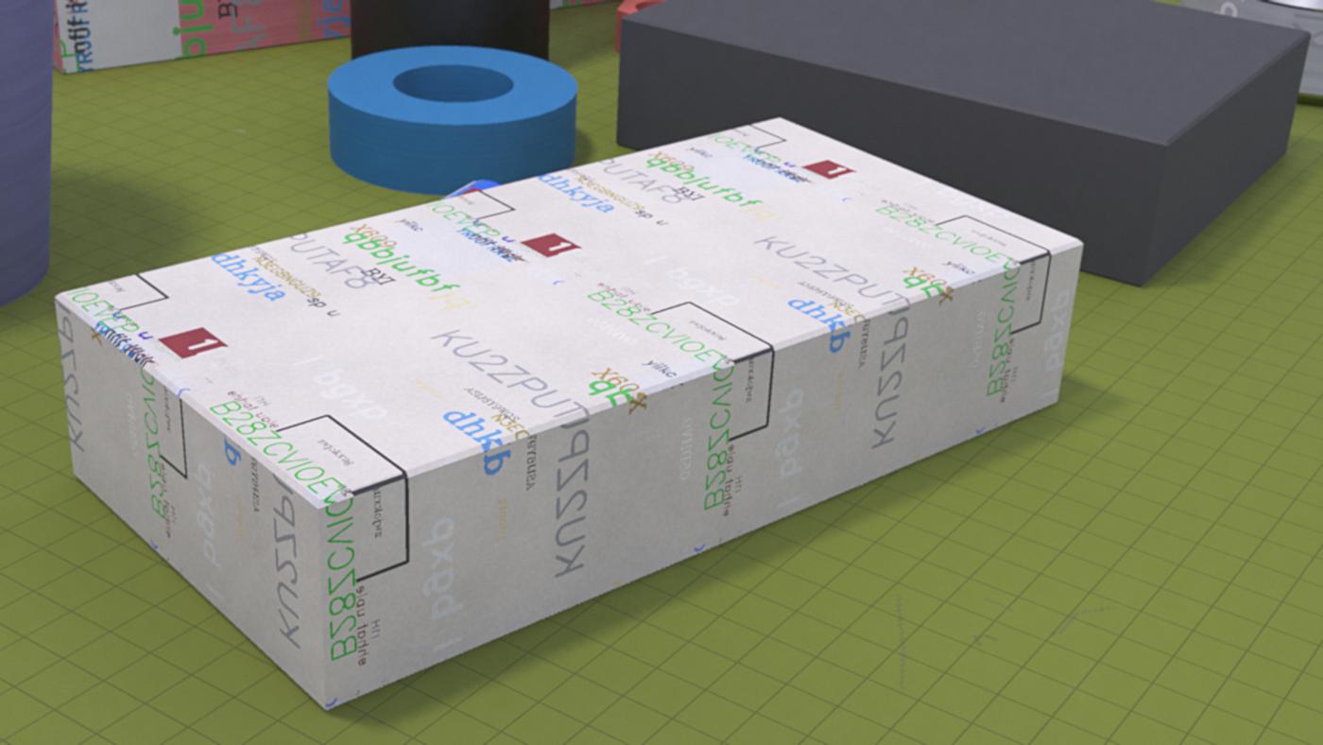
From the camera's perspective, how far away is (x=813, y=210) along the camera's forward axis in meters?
0.37

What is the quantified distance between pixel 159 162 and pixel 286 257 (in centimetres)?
15.8

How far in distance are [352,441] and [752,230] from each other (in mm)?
112

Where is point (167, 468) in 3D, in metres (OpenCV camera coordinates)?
(-0.080, 0.016, 0.302)

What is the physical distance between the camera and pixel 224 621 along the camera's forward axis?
30.0cm

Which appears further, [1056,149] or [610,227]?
[1056,149]

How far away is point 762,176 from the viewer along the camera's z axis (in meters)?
0.39

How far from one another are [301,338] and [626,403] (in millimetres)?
57

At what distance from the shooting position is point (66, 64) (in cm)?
53.8

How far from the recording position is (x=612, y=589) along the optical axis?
0.31 metres

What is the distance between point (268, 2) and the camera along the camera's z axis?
56.5 centimetres

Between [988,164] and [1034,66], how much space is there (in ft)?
0.12

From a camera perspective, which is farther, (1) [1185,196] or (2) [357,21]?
(2) [357,21]

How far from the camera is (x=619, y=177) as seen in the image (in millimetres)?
385

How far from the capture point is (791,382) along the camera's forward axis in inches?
12.71

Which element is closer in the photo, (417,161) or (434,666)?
(434,666)

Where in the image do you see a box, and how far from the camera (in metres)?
(992, 101), 0.443 metres

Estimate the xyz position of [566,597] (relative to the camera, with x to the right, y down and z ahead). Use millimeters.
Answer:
(-16, 37, 306)
